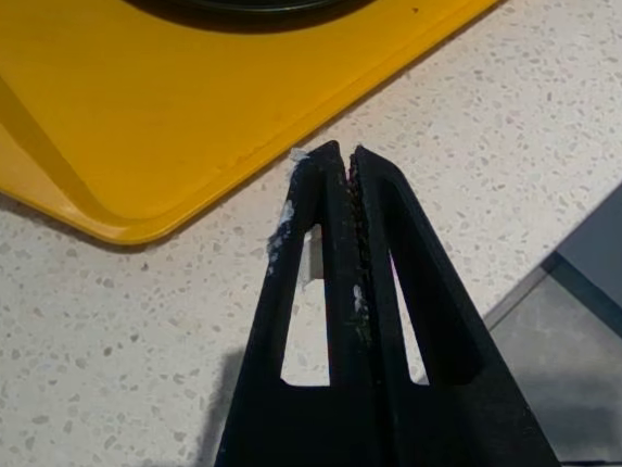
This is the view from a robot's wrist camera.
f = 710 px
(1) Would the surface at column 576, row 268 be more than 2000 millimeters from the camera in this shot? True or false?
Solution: False
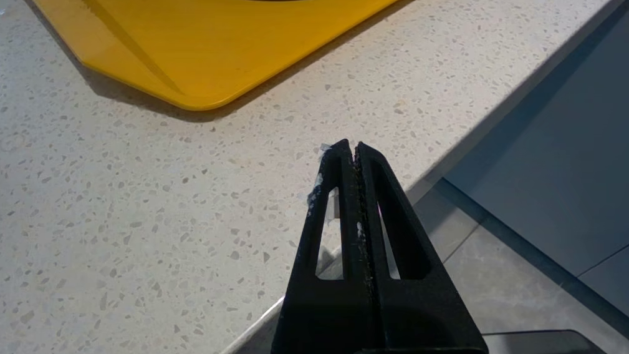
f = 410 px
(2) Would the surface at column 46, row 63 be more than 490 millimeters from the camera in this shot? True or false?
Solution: False
